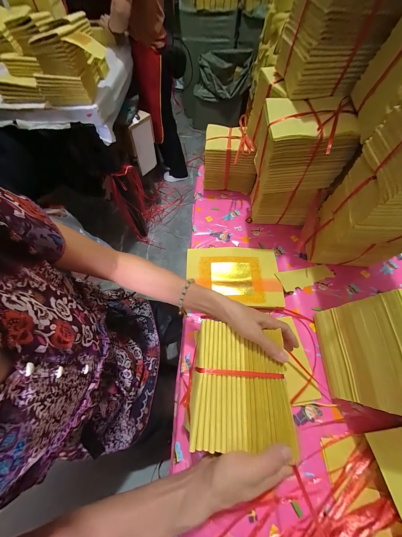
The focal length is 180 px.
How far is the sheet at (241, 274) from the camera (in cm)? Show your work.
Opposite edges: (186, 276), (280, 281)
Physical span ≈ 23.8 cm
Span in pixels = √((280 − 186)² + (281 − 276)²) = 94 px
Depth = focal length × physical span ÷ span in pixels = 180 × 23.8 ÷ 94 = 45.6 cm
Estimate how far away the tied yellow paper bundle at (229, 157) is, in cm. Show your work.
Opposite edges: (241, 120), (241, 193)
Physical span ≈ 22.9 cm
Span in pixels = 193 − 120 = 73 px
Depth = focal length × physical span ÷ span in pixels = 180 × 22.9 ÷ 73 = 56.5 cm
